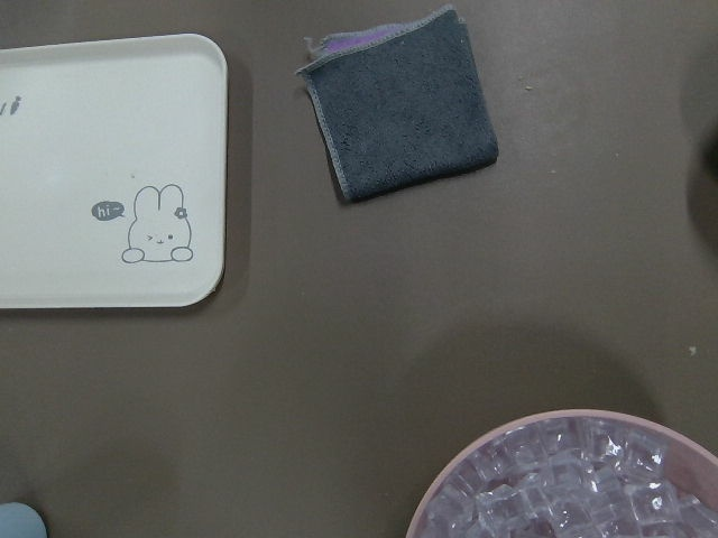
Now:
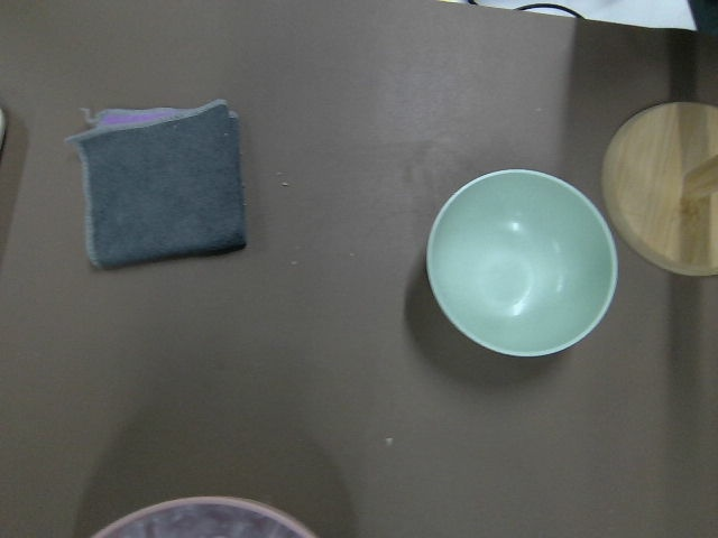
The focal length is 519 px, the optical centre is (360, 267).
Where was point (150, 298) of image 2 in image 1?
[405, 226]
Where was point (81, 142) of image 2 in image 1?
[309, 74]
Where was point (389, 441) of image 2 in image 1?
[693, 350]
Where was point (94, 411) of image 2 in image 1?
[369, 345]
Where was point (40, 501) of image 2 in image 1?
[332, 436]
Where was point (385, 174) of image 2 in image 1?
[641, 61]
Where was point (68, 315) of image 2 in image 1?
[326, 252]
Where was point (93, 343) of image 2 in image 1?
[356, 277]
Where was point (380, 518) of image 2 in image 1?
[693, 431]
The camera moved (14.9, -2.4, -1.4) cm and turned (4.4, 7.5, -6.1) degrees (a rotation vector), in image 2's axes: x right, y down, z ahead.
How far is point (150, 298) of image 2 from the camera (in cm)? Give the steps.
Same point in image 1: (405, 226)
Lens distortion: small
Corrected for the turn = (405, 226) rotated by (-4.4, -7.5, 6.1) degrees = (339, 267)
Disparity in x = 339 - 150 = 189 px
Pixels from centre = 339 - 360 = -21 px
Depth = (focal length * move right - pixels from centre * move ahead) / disparity = (519 * 14.9 - (-21) * (-1.4)) / 189 = (7733.1 - 29.4) / 189 = 7703.7 / 189 = 40.8 cm
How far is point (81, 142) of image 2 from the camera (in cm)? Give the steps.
Same point in image 1: (309, 74)
Lens distortion: small
Corrected for the turn = (309, 74) rotated by (-4.4, -7.5, 6.1) degrees = (260, 107)
Disparity in x = 260 - 81 = 179 px
Pixels from centre = 260 - 360 = -100 px
Depth = (focal length * move right - pixels from centre * move ahead) / disparity = (519 * 14.9 - (-100) * (-1.4)) / 179 = (7733.1 - 140) / 179 = 7593.1 / 179 = 42.4 cm
